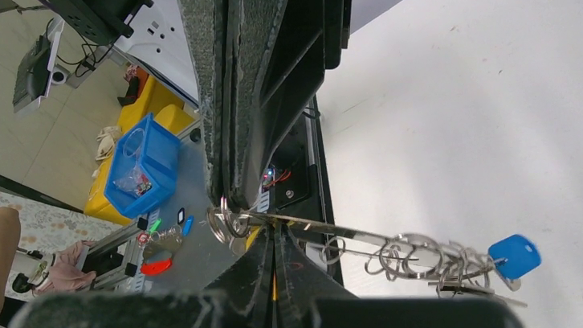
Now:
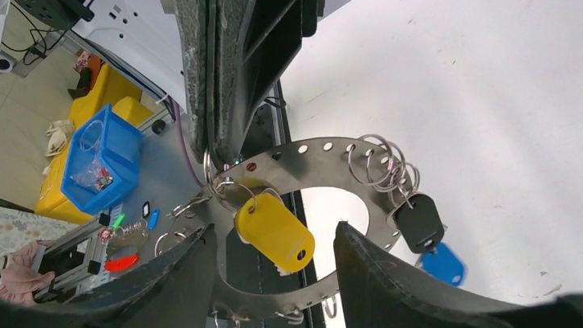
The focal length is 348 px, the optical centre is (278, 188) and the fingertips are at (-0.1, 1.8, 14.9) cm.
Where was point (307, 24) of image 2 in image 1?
[331, 57]
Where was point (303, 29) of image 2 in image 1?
[326, 62]
